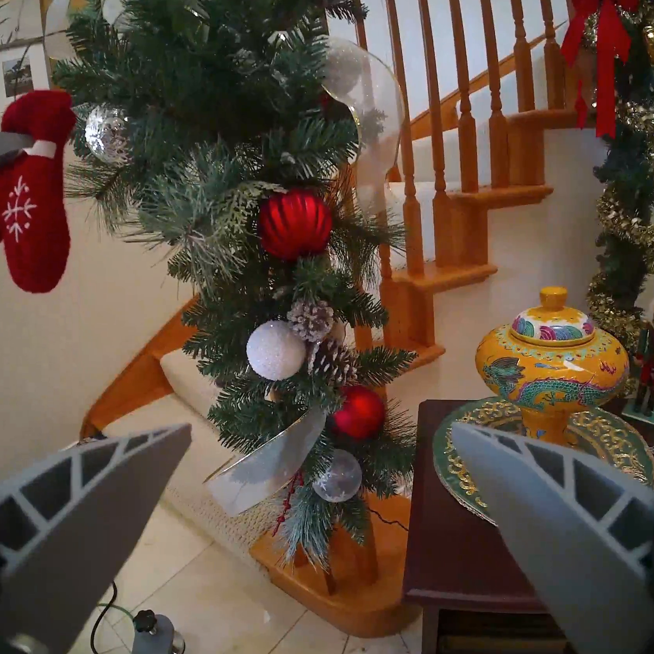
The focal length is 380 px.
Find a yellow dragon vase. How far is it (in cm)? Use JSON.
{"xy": [551, 363], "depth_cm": 32.7}
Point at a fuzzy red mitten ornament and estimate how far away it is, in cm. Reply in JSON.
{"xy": [21, 210], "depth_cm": 20.2}
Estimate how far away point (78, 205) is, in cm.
144.4
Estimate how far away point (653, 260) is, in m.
0.763
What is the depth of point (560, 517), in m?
0.065
